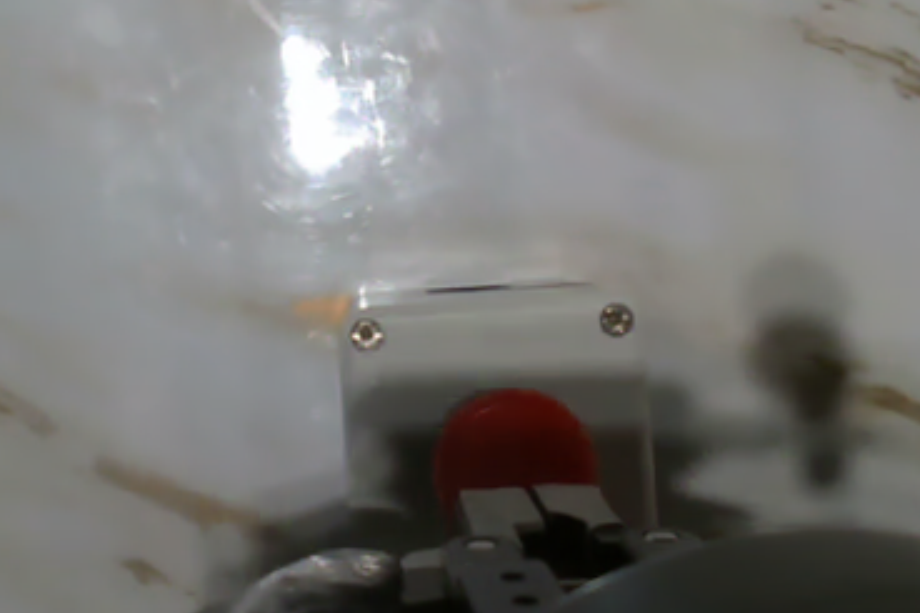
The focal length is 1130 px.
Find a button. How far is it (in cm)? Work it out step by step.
Position in the image: (513, 441)
Edge pixels: (434, 463), (582, 428)
Span in the image = √((582 - 434)² + (463 - 428)²) = 152 px
True span ≈ 3.2 cm
Depth = focal length × true span / span in the image = 1130 × 3.2 / 152 = 23.8 cm
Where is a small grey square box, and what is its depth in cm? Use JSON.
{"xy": [491, 344], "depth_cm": 26.6}
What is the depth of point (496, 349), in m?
0.27
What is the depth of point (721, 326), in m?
0.33
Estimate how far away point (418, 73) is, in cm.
33.1
